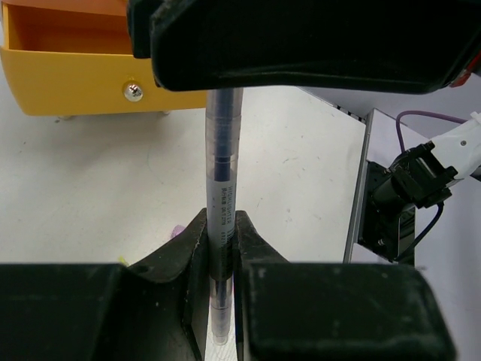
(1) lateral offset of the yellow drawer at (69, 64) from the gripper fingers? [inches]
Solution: Just about 6.1 inches to the left.
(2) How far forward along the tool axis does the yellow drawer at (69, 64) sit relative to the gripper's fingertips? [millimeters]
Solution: It's 184 millimeters.
